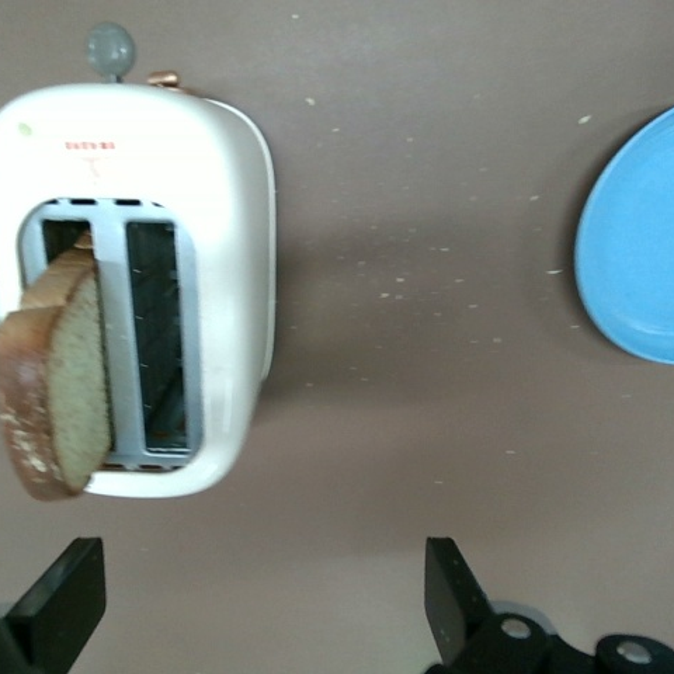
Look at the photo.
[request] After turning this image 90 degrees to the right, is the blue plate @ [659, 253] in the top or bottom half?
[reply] Bottom
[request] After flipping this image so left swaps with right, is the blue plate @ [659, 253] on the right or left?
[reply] Left
